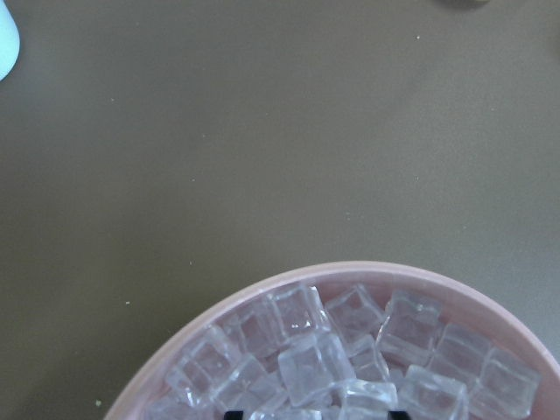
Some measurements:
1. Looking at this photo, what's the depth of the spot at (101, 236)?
22.5 cm
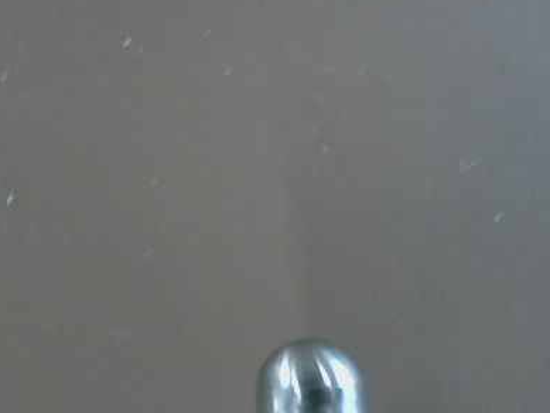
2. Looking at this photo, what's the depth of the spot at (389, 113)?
21.1 cm
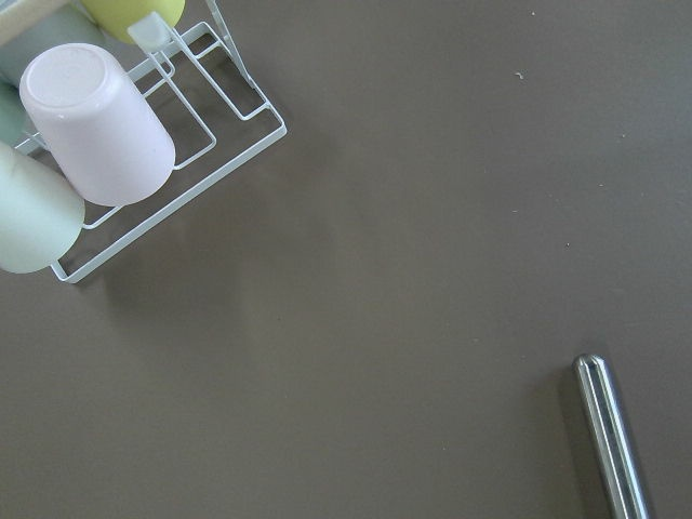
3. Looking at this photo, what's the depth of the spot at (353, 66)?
45.2 cm
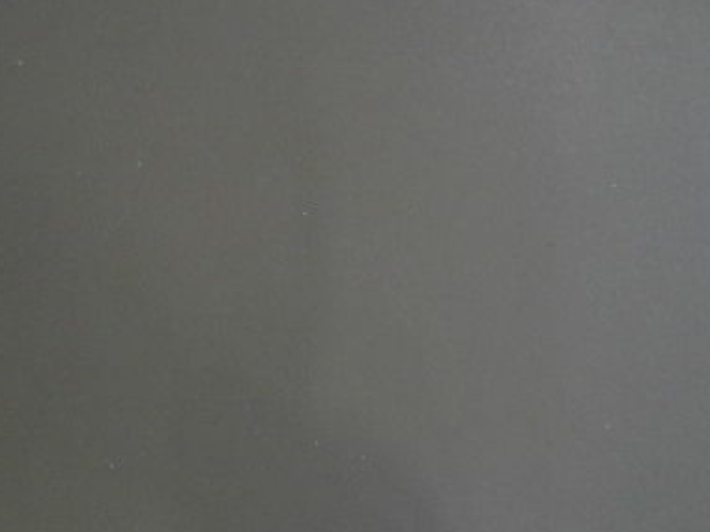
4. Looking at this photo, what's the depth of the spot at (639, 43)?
28.3 cm
